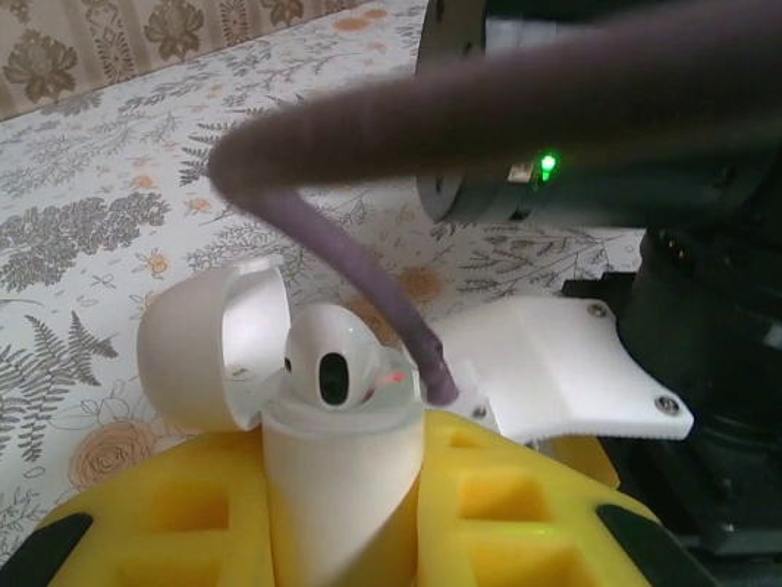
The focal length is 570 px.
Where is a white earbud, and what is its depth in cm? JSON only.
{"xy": [332, 351], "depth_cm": 6.8}
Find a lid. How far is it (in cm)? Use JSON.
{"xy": [212, 336], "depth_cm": 6.6}
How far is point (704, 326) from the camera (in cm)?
14.4
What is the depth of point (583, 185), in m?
0.109
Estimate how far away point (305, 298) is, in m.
0.342
